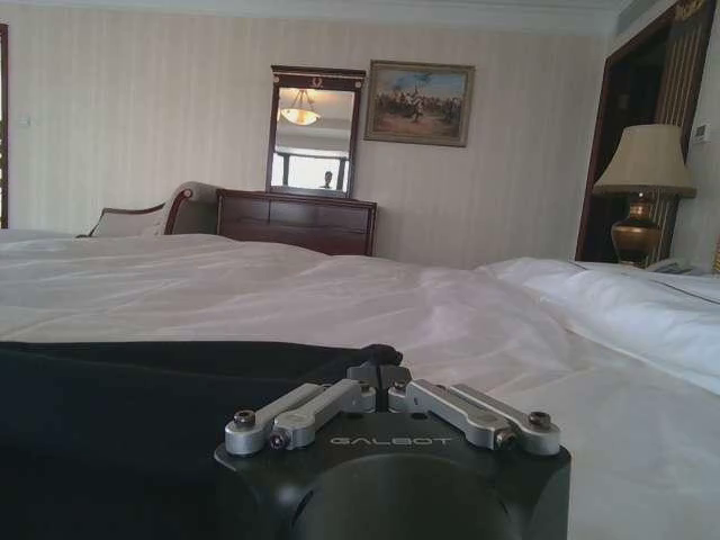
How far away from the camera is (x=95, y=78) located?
3.673 m

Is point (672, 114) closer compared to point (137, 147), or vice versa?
point (672, 114)

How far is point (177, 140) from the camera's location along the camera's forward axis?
12.021 ft

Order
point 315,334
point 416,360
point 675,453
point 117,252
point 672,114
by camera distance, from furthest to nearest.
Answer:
point 672,114, point 117,252, point 315,334, point 416,360, point 675,453

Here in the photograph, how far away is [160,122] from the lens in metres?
3.663

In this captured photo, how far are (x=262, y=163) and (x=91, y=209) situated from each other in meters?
1.585

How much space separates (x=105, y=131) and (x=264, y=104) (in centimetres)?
141.4

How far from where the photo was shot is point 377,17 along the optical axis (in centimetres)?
338.7

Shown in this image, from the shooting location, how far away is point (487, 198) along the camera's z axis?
11.369ft

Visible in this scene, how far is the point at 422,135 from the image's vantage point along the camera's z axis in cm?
345.7

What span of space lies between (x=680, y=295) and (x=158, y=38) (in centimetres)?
410.4

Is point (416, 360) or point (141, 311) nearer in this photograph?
point (416, 360)

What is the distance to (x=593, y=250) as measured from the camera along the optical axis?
328.4 cm

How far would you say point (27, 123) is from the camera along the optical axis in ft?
12.409

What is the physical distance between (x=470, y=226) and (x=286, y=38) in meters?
2.094

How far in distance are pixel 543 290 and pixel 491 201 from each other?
259.4 cm

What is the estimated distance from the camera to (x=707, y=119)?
6.788 feet

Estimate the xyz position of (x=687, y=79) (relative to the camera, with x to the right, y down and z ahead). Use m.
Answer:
(1.688, -0.984, 2.205)

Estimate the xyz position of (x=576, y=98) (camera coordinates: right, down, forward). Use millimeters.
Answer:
(1686, -1330, 3309)

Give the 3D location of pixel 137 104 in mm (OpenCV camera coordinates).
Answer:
(-1813, -1423, 3664)

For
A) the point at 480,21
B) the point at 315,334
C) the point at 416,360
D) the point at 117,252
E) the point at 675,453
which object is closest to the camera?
the point at 675,453

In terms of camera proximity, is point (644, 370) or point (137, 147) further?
point (137, 147)

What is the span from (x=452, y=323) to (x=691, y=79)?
244.3cm
